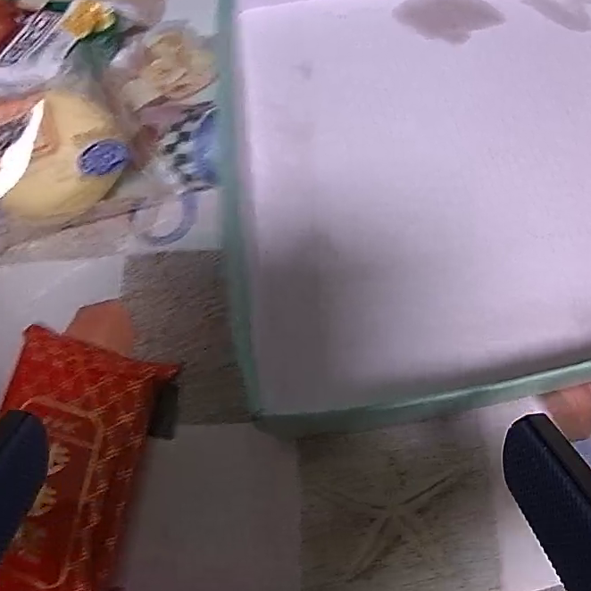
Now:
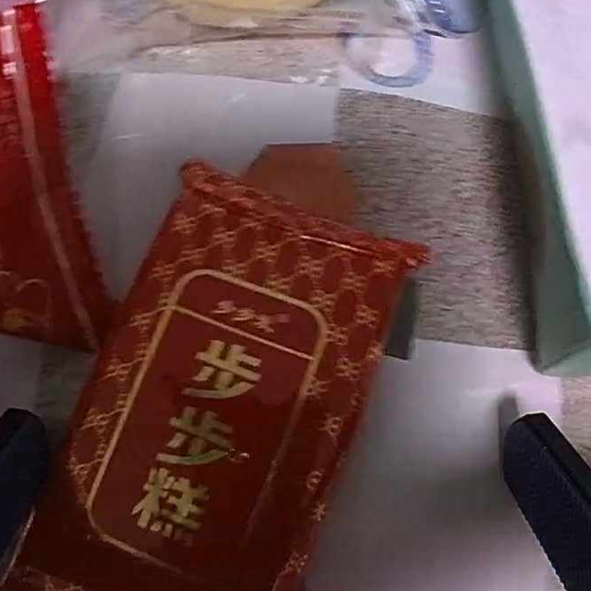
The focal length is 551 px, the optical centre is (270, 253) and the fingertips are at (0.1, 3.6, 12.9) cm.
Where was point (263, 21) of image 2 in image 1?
[70, 217]
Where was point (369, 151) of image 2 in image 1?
[144, 298]
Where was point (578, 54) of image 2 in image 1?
[321, 171]
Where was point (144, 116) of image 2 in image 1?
[6, 297]
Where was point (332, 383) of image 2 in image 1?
[106, 462]
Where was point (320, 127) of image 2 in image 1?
[113, 286]
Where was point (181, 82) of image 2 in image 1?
[28, 269]
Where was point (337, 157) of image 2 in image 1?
[124, 307]
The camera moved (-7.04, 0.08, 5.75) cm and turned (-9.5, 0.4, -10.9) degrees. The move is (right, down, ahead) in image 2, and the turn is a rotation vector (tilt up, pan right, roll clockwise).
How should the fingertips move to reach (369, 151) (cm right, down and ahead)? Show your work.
Same point in image 1: (144, 298)
Lens distortion: small
With the camera's turn undone = (144, 298) rotated by (9.5, -0.4, 10.9) degrees = (142, 182)
Parallax in x = 142 − 369 = -227 px
Pixels from centre = 142 − 270 = -128 px
Depth = (focal length × move right − pixels from centre × move ahead) ÷ parallax = (551 × (-7.04) − (-128) × 5.75) ÷ (-227) = (-3879.04 − (-736)) ÷ (-227) = -3143.04 ÷ (-227) = 13.8 cm
Right of the camera = (x − centre x) × depth ÷ focal length = (369 − 270) × 13.8 ÷ 551 = 2.5 cm
Down from the camera = (y − centre y) × depth ÷ focal length = (151 − 253) × 13.8 ÷ 551 = -2.6 cm
From the fingertips = (right, down, depth) − fingertips = (2.5, -2.6, 13.8) − (0.1, 3.6, 12.9) = (2.4, -6.2, 0.9) cm
Would the fingertips close on that exact spot? no
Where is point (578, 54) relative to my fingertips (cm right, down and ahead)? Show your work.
Same point in image 1: (321, 171)
Lens distortion: too large to triangulate
Estimated depth ≈ 14.8 cm
Right of the camera ≈ 9.9 cm
Down from the camera ≈ -6.4 cm
From the fingertips = (right, down, depth) − fingertips = (9.9, -6.4, 14.8) − (0.1, 3.6, 12.9) = (9.8, -10.0, 1.9) cm
Would the fingertips close on that exact spot? no
